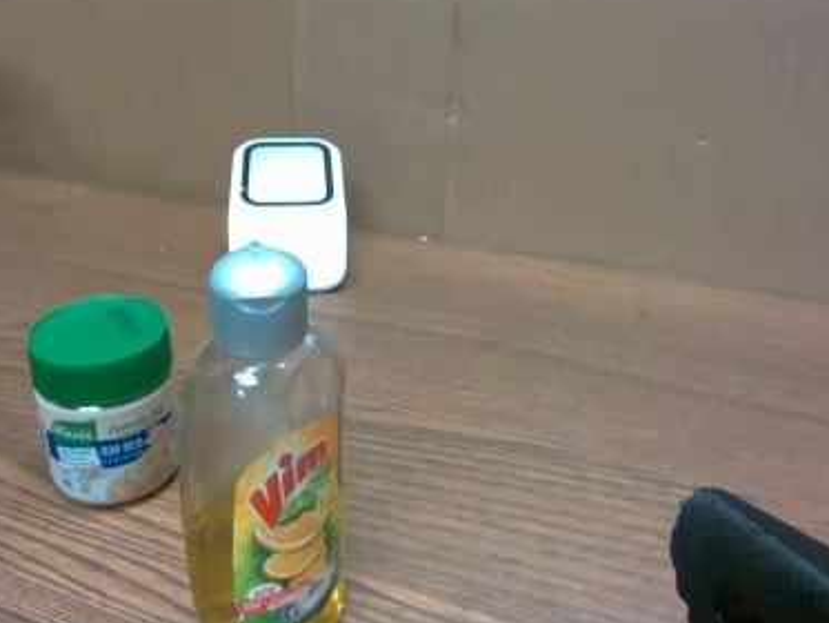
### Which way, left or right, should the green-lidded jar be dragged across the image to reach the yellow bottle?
Right

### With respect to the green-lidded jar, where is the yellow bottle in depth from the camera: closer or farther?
Closer

